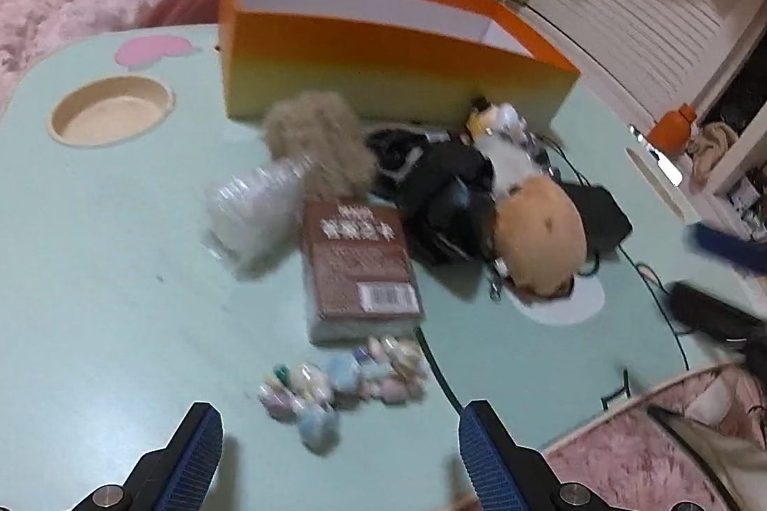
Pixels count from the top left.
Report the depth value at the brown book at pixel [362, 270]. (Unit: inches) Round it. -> 6 inches.
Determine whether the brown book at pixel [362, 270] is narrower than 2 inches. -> Yes.
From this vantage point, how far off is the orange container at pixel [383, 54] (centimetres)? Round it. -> 20 centimetres.
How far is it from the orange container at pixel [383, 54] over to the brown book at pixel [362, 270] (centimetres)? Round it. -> 13 centimetres.
